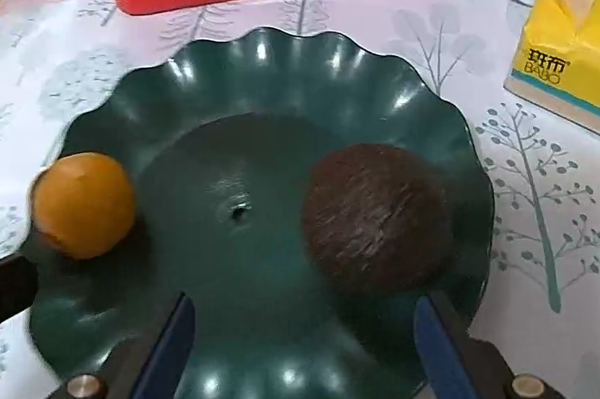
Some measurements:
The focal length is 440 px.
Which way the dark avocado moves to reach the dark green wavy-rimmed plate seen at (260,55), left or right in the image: left.
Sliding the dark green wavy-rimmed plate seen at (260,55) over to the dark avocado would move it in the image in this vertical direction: down.
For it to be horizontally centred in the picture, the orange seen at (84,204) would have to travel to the right.
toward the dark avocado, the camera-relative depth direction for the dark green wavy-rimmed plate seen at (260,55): closer
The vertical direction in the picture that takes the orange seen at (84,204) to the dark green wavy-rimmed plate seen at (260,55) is up.
